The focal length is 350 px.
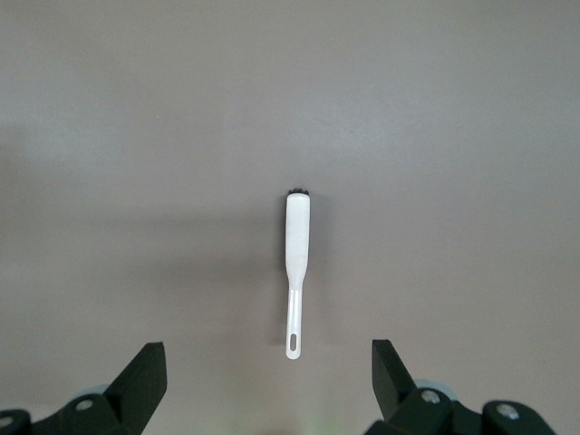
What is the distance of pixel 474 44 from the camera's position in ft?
1.893

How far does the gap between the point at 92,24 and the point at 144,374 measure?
65.9 centimetres

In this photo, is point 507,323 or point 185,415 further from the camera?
point 185,415

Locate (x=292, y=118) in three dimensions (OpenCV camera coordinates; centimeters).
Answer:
(0.0, -17.3, 60.3)

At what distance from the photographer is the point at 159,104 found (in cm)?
60.3

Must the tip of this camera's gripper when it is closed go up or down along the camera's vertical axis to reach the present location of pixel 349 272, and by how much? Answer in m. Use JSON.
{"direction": "down", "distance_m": 0.039}

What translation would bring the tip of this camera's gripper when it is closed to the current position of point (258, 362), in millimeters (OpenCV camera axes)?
(-55, 221, 519)

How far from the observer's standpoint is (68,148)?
0.619 meters

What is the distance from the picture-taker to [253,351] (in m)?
0.679

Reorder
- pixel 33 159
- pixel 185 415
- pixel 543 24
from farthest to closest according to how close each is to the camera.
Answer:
1. pixel 185 415
2. pixel 33 159
3. pixel 543 24

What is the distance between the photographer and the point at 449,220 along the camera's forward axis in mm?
628

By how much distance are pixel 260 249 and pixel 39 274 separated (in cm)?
42.5

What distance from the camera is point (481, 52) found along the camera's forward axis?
0.579 m

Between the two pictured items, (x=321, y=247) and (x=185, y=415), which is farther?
(x=185, y=415)

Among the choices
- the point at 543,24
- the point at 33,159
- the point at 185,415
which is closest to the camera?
the point at 543,24

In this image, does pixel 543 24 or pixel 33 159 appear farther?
pixel 33 159

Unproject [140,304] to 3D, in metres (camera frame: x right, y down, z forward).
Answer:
(-0.291, 0.163, 0.666)

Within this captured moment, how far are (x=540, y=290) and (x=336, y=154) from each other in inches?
18.02

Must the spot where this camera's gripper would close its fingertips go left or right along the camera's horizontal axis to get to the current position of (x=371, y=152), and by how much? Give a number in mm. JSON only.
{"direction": "right", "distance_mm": 148}

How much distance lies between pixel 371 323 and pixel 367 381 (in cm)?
12.2

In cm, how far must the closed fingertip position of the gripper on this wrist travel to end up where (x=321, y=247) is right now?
48.3

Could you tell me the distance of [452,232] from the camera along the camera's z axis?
0.631 m

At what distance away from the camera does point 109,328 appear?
67.5cm

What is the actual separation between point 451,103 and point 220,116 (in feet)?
1.299

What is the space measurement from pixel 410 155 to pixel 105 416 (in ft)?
1.959

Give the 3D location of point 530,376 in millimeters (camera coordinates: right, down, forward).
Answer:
(464, 307, 676)

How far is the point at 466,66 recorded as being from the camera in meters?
0.583
